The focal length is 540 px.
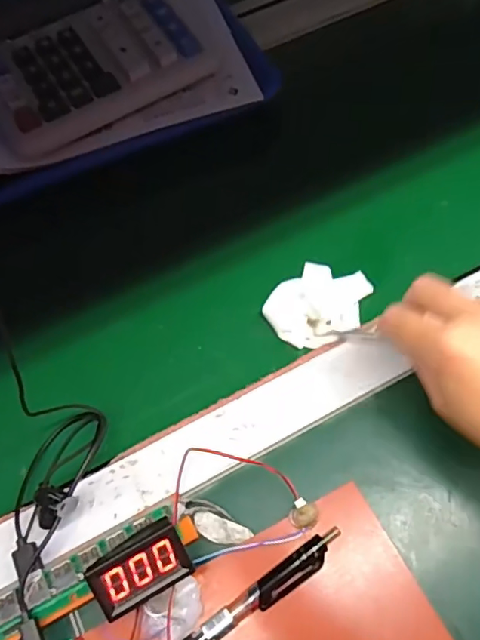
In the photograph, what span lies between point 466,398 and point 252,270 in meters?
0.209

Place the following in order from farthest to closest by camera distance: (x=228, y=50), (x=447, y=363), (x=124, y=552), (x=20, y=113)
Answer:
(x=228, y=50)
(x=20, y=113)
(x=447, y=363)
(x=124, y=552)

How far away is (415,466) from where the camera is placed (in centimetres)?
33.4

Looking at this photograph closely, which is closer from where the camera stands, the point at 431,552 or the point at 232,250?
the point at 431,552

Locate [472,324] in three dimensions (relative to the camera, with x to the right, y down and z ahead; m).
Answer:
(0.121, 0.003, 0.281)

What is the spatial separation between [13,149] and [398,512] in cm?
38.4

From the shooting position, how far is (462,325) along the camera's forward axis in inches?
11.16

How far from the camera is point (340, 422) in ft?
1.166

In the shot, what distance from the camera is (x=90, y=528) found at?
32.9 cm

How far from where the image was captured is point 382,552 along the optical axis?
0.990ft

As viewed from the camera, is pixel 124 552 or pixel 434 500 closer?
pixel 124 552

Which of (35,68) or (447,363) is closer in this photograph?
(447,363)

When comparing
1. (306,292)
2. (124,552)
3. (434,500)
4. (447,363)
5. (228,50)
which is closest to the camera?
(124,552)

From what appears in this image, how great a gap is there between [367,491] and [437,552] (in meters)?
0.052

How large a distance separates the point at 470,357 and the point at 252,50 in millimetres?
344

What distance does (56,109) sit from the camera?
0.429 m

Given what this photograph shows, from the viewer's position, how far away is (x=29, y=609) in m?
0.293

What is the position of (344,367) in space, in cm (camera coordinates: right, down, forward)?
(7.2, 3.3, 36.9)

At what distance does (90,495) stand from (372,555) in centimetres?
17.6

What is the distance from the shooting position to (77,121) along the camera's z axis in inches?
17.09

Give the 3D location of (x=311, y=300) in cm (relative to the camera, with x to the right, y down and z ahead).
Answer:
(5.1, -1.4, 38.6)

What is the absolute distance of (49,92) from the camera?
43.3cm
